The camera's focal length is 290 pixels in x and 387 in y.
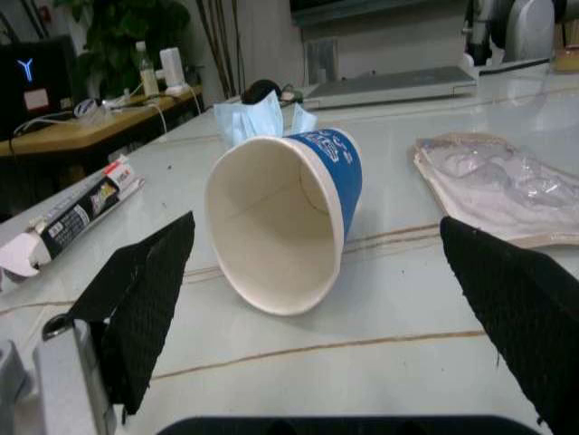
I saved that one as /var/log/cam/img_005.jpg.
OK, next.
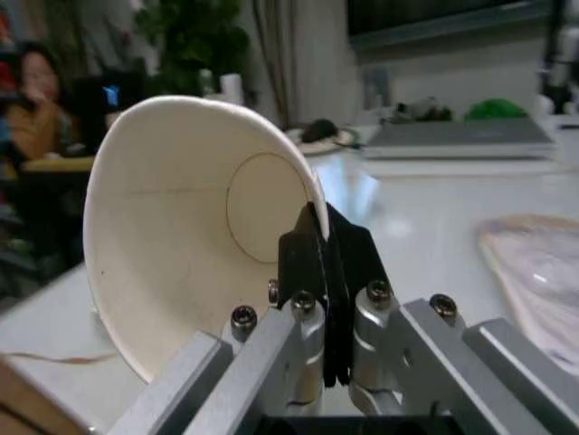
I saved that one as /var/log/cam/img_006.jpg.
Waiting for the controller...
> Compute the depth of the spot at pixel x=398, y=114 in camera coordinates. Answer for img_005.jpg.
It's roughly 432 mm from the lens.
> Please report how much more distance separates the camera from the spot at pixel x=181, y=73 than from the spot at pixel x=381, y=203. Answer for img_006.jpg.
By about 1912 mm.
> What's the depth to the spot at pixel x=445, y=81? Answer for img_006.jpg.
Close to 2040 mm.
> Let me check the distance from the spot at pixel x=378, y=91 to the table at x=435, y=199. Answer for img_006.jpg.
About 1532 mm, straight-line.
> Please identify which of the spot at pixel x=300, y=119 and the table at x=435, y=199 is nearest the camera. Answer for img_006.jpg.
Looks like the table at x=435, y=199.
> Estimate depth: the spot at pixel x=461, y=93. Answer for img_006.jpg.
It's 2010 mm away.
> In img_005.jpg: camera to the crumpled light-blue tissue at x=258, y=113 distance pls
It's 380 mm away.
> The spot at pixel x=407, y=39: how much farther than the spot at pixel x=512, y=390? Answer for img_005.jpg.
1928 mm.
